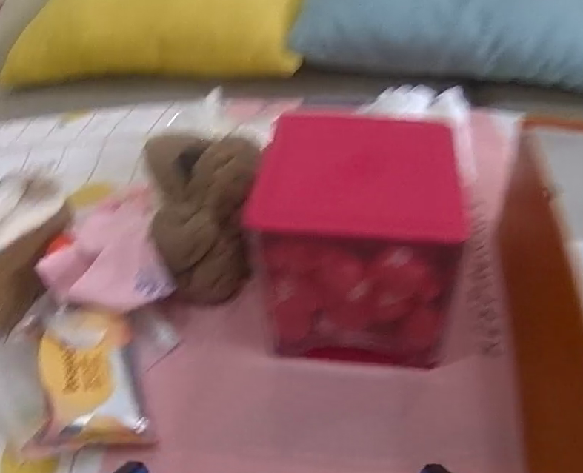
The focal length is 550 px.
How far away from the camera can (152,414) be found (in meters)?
0.349

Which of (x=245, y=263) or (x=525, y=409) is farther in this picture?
(x=245, y=263)

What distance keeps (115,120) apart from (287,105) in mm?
207

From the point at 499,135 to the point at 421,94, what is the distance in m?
0.095

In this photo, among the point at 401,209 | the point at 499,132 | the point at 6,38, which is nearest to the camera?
the point at 401,209

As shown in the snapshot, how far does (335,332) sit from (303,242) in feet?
0.254

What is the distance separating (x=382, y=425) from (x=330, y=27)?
454mm

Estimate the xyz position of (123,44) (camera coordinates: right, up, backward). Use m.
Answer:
(-0.208, 0.251, -0.658)

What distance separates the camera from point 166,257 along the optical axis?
376mm

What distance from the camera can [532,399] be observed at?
12.02 inches

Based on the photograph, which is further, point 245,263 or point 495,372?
point 245,263

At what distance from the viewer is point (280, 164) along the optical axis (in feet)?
1.091

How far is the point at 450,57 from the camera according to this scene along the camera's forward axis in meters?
0.599

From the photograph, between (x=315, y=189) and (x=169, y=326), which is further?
(x=169, y=326)

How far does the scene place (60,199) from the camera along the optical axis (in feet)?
1.278

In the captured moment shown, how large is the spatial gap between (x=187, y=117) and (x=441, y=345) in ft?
1.006

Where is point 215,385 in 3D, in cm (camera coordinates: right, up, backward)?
(-5.2, -9.9, -36.3)

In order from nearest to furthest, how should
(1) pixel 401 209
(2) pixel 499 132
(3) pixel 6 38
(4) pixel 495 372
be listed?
(1) pixel 401 209 → (4) pixel 495 372 → (2) pixel 499 132 → (3) pixel 6 38

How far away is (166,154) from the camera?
0.418 metres

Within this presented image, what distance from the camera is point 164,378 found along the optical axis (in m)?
0.369

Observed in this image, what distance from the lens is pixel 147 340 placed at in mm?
392

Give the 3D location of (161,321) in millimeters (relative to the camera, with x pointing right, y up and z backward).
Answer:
(-94, -60, -391)

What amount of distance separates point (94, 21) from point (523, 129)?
560 mm
